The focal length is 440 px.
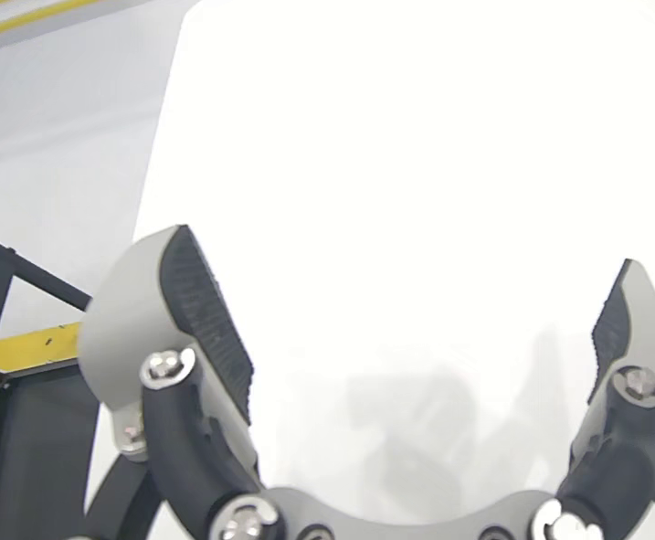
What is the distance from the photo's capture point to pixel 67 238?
1.190m

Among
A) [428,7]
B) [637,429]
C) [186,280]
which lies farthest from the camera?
[428,7]

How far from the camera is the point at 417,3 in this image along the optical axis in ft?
1.012

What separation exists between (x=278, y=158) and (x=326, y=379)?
0.438ft

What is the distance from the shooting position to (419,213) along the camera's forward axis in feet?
0.699

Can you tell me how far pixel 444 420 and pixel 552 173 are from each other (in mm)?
134

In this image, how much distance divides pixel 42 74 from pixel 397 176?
6.055 feet

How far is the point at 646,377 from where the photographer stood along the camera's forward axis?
77mm

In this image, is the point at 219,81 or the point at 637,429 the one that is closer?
the point at 637,429

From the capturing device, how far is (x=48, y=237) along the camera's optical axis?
1.207m

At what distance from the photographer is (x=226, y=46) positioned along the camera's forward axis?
0.330 metres

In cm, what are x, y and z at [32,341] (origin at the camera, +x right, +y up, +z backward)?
(-56.9, -13.7, -93.5)

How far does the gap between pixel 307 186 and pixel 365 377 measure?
11.0 cm

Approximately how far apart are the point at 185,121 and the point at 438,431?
0.795 feet

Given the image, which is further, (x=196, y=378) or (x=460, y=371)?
(x=460, y=371)

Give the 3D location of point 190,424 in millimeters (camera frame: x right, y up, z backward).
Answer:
(-22, -25, -77)

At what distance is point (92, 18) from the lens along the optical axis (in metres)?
1.752

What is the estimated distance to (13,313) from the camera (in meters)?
1.076

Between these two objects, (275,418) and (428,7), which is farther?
(428,7)

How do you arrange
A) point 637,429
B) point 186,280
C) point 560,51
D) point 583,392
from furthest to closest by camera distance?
point 560,51
point 583,392
point 186,280
point 637,429

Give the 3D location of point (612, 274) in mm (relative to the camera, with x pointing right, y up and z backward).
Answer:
(123, -3, -173)

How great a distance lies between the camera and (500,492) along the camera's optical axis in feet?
0.482

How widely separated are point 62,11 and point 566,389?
232.8 cm
